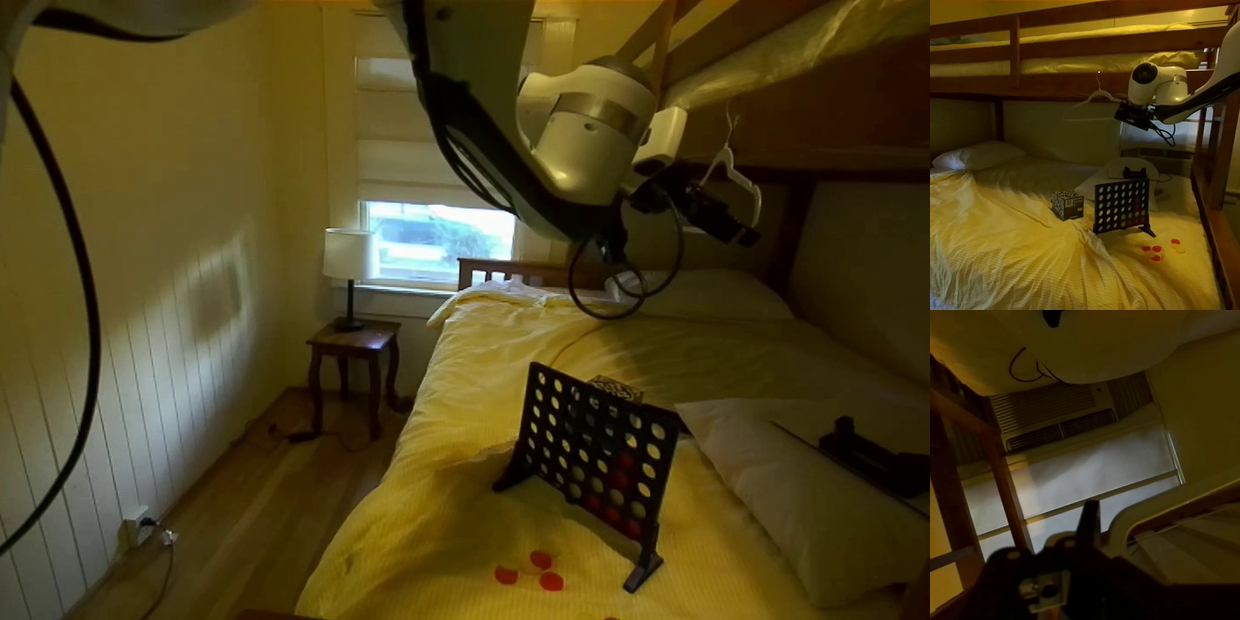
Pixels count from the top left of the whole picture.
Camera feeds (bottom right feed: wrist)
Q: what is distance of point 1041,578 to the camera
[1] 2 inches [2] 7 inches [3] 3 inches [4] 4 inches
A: 4
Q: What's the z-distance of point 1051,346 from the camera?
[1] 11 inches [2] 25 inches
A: 2
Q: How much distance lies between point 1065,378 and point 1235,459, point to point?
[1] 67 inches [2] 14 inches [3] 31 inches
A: 3
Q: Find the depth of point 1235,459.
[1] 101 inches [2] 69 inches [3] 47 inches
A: 3
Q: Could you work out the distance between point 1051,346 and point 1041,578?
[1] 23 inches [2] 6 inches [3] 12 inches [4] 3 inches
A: 1
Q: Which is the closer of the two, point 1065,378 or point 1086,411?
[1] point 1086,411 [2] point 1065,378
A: 2
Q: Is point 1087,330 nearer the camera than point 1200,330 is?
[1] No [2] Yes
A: 2
